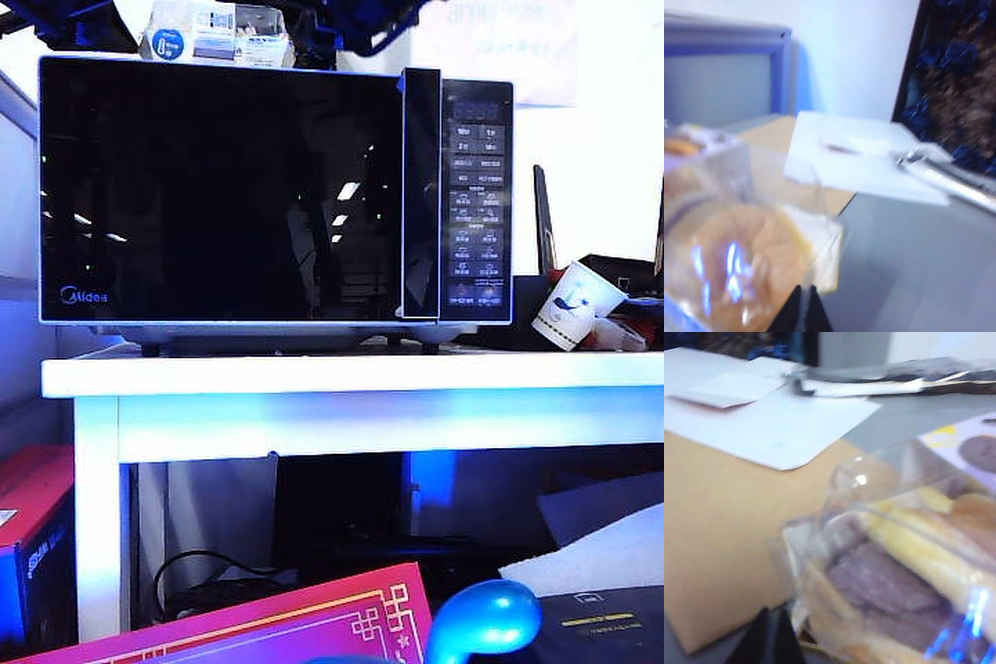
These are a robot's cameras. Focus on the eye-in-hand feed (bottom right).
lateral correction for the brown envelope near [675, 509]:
left
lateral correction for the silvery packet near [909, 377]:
right
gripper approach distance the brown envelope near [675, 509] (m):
0.09
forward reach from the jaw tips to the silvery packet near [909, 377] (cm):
28
